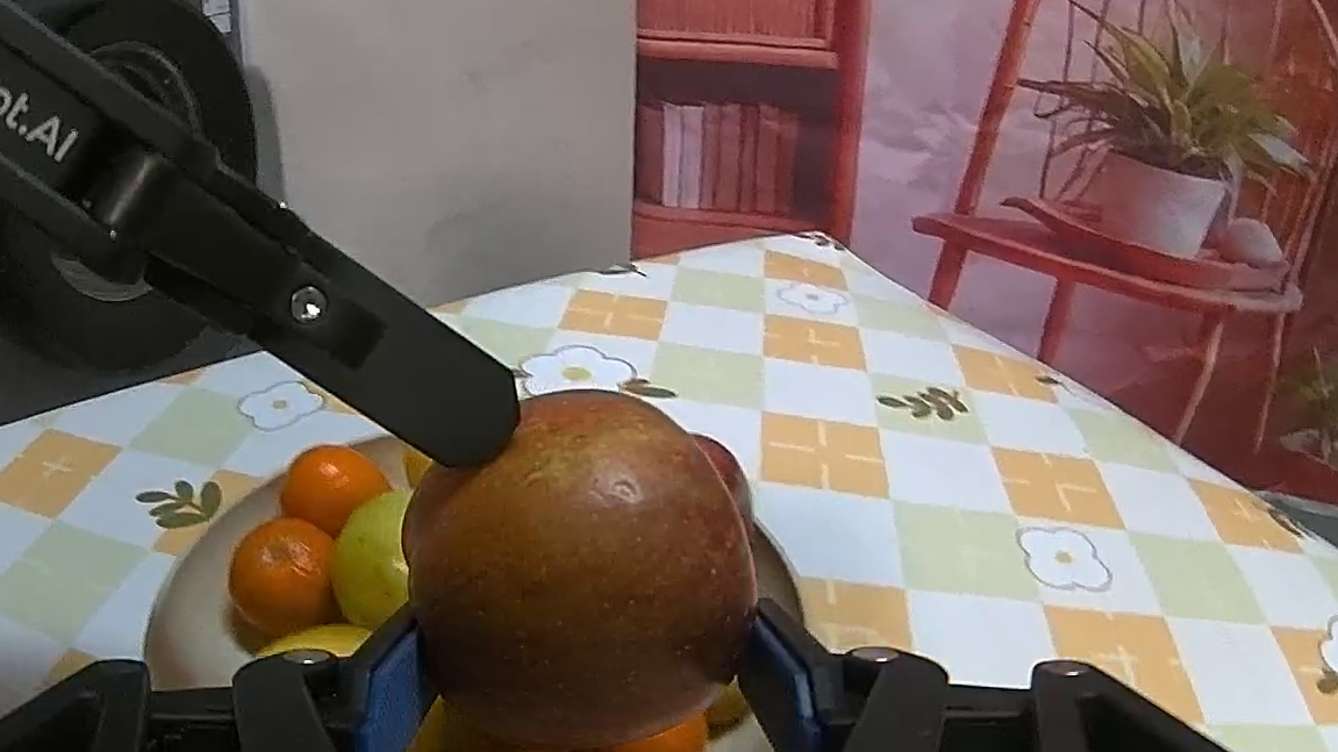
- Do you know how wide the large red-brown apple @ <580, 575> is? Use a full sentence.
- The large red-brown apple @ <580, 575> is roughly 2.0 in across.
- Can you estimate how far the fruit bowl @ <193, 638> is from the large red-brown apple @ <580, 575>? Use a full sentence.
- The distance from the large red-brown apple @ <580, 575> to the fruit bowl @ <193, 638> is 6.9 in.
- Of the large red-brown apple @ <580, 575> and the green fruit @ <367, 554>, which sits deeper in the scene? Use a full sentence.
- Of the large red-brown apple @ <580, 575> and the green fruit @ <367, 554>, the one with the larger depth is the green fruit.
